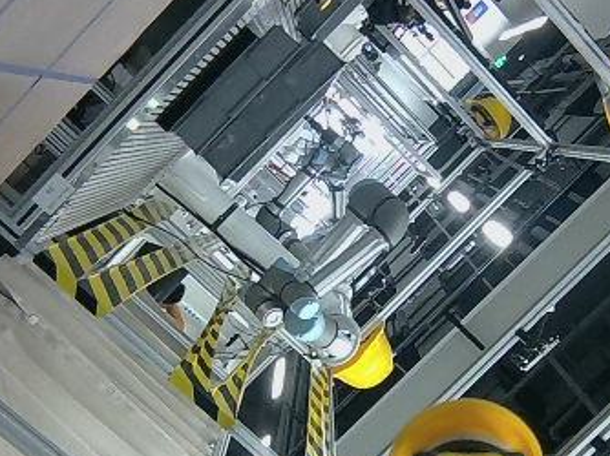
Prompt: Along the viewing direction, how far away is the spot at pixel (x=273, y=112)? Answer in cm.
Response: The camera is 199.6cm from the spot at pixel (x=273, y=112).

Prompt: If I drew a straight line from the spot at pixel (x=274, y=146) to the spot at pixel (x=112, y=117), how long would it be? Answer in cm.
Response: 40.6cm or so.

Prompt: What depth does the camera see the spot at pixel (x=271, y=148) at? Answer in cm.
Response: Looks like 208.2cm.

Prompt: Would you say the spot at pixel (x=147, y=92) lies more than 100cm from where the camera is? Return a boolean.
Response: True

